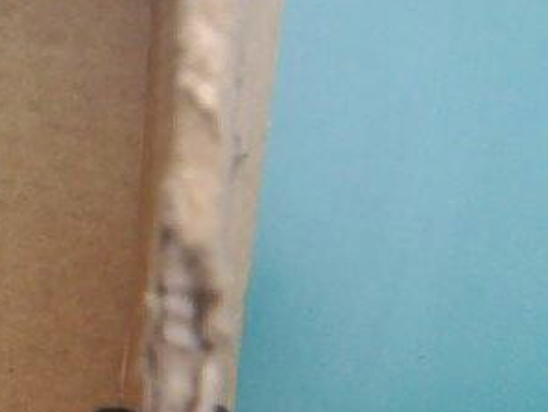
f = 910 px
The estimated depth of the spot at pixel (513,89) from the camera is 27 cm.
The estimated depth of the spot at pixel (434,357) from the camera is 27 cm.
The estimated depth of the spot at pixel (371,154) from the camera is 27 cm.
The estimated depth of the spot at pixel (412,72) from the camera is 27 cm.
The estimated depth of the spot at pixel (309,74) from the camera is 26 cm.
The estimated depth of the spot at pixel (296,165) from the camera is 26 cm.
